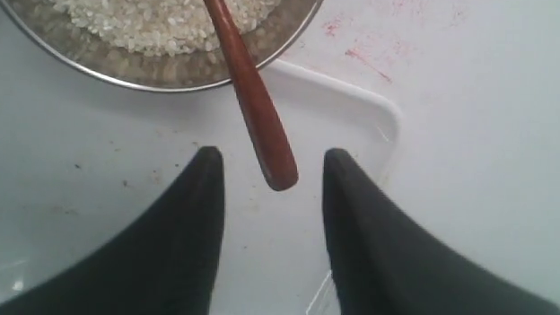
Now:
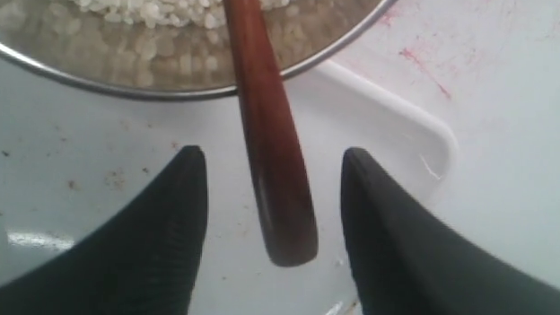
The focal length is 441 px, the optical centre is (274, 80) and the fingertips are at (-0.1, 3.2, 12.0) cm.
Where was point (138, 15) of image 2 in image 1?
[164, 50]
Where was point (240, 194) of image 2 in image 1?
[249, 177]
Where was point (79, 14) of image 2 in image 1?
[127, 55]
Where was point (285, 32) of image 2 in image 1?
[258, 46]
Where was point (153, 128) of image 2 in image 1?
[179, 133]
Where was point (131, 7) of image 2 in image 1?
[159, 45]
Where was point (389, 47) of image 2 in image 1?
[337, 50]
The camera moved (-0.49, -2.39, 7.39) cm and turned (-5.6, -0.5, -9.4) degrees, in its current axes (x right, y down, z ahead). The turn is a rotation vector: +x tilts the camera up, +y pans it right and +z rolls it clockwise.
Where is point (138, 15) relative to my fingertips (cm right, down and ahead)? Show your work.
Match in image 1: (164, 50)
Lens distortion: small
Without the rotation = (164, 50) rotated by (5.6, 0.5, 9.4) degrees = (177, -11)
Parallax in x = 177 - 138 = 39 px
Pixels from centre = 177 - 274 = -97 px
Depth = (focal length × move right - pixels from centre × move ahead) / parallax = (441 × (-0.49) - (-97) × 7.39) / 39 = (-216.09 - (-716.83)) / 39 = 500.74 / 39 = 12.8 cm
Right of the camera = (x - centre x) × depth / focal length = (138 - 274) × 12.8 / 441 = -3.9 cm
Down from the camera = (y - centre y) × depth / focal length = (15 - 80) × 12.8 / 441 = -1.9 cm
Offset = (right, down, depth) - fingertips = (-3.9, -1.9, 12.8) - (-0.1, 3.2, 12.0) = (-3.8, -5.1, 0.8) cm
Would closing now pinch that exact spot? no
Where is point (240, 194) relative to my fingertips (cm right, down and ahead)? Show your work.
Match in image 1: (249, 177)
Lens distortion: small
Without the rotation = (249, 177) rotated by (5.6, 0.5, 9.4) degrees = (241, 128)
Parallax in y = 128 - 194 = -66 px
Pixels from centre = 128 - 80 = 48 px
Depth = (focal length × move down - pixels from centre × move ahead) / parallax = (441 × (-2.39) - 48 × 7.39) / (-66) = (-1053.99 - 354.72) / (-66) = -1408.71 / (-66) = 21.3 cm
Right of the camera = (x - centre x) × depth / focal length = (240 - 274) × 21.3 / 441 = -1.6 cm
Down from the camera = (y - centre y) × depth / focal length = (194 - 80) × 21.3 / 441 = 5.5 cm
Offset = (right, down, depth) - fingertips = (-1.6, 5.5, 21.3) - (-0.1, 3.2, 12.0) = (-1.5, 2.3, 9.3) cm
Would closing now pinch that exact spot? no
